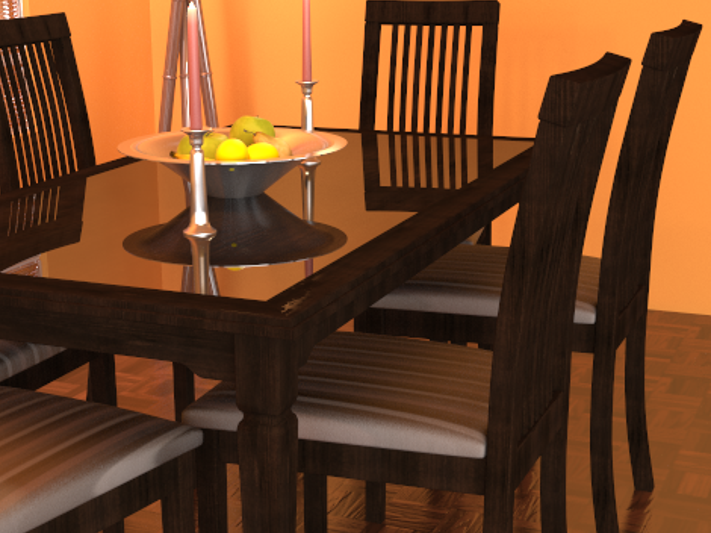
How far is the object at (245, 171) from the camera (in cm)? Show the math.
Opposite edges: (119, 147), (346, 145)
Actual size ≈ 33.5 cm
Size in the image = √((346 - 119)² + (147 - 145)²) = 227 px
Focal length ≈ 1340 px
Distance from the camera = focal length · actual size / size in the image = 1340 · 33.5 / 227 = 197.8 cm
